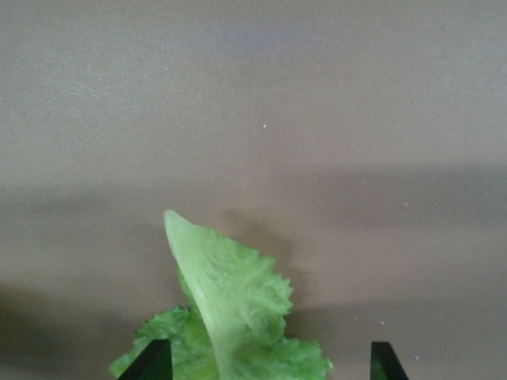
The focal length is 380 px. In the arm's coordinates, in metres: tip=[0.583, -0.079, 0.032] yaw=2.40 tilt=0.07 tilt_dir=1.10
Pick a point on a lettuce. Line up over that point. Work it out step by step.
Lettuce: pixel (229, 312)
Spot straight below the gripper: (275, 333)
Error right in the picture ~ -0.020 m
Error up in the picture ~ 0.017 m
Picture right, in the arm's axes = (cos(yaw), sin(yaw)) = (cos(2.40), sin(2.40)) = (-0.737, 0.675)
Picture up, in the arm's axes = (-sin(yaw), cos(yaw)) = (-0.675, -0.737)
Move = error right * picture right + error up * picture up = -0.020 * (-0.737, 0.675) + 0.017 * (-0.675, -0.737) = (0.003, -0.026) m
Target = tip + move = (0.583, -0.079) + (0.003, -0.026) = (0.586, -0.105) m
Distance to move = sqrt(0.003**2 + (-0.026)**2) = 0.026 m
Already lined up (within 0.02 m)? 0.026 >= 0.02, so no
